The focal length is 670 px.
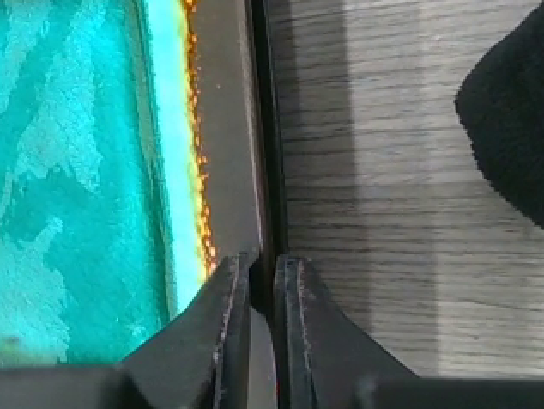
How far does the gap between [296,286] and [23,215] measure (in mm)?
110

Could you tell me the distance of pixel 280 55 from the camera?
0.19m

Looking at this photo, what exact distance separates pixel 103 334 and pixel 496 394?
173 mm

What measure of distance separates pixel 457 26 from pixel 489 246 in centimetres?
5.4

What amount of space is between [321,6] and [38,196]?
3.91 inches

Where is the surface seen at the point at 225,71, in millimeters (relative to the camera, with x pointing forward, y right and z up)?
(153, -11, 30)

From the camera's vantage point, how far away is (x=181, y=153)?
166mm

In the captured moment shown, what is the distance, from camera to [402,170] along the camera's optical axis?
0.17 meters

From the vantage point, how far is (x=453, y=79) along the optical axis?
164mm

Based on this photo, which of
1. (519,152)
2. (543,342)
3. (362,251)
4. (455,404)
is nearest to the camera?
(455,404)

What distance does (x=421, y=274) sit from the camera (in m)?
0.17

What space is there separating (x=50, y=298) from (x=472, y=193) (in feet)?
0.41

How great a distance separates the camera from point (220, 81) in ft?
0.51

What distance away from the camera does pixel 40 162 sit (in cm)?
19.8

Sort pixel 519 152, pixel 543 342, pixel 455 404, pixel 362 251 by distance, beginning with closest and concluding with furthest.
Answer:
pixel 455 404
pixel 519 152
pixel 543 342
pixel 362 251

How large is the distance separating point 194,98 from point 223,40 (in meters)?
0.02

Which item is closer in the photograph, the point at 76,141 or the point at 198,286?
the point at 198,286

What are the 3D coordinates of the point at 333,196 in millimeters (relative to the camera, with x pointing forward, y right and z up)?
(182, 17, 2)

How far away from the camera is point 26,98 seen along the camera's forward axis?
0.20 metres

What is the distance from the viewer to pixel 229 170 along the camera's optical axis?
15.7cm

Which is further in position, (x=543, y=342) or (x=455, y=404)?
(x=543, y=342)

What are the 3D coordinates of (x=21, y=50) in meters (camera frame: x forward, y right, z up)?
(0.196, -0.073, 0.045)
